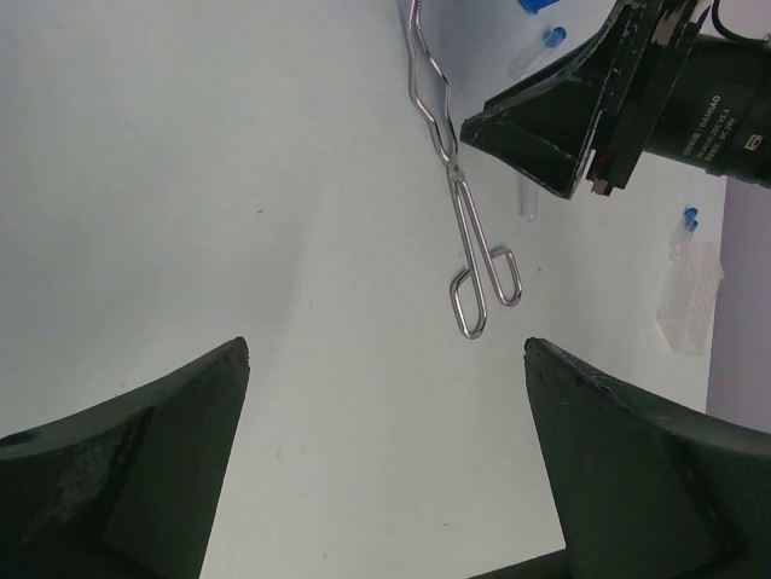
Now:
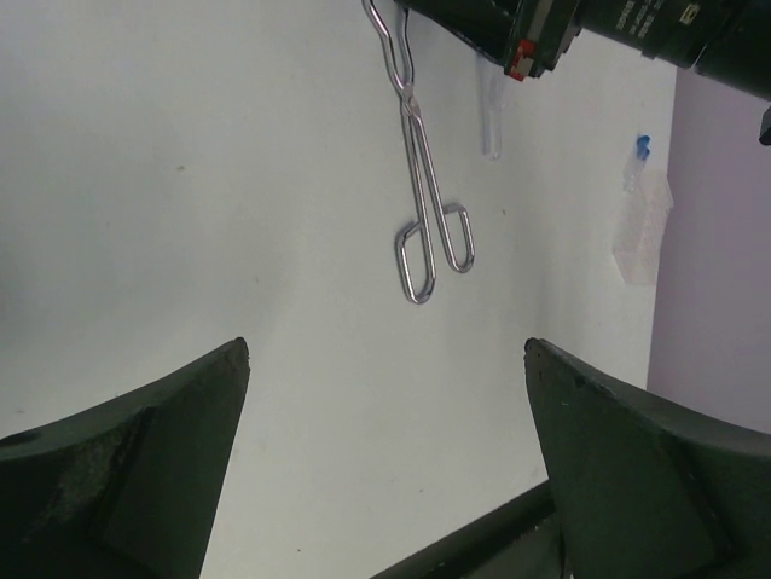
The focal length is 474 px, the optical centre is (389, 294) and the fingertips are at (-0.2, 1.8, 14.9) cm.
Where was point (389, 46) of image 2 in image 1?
[435, 128]
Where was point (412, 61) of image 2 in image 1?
[455, 136]
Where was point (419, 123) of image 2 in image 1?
[465, 187]
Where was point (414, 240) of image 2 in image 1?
[466, 285]
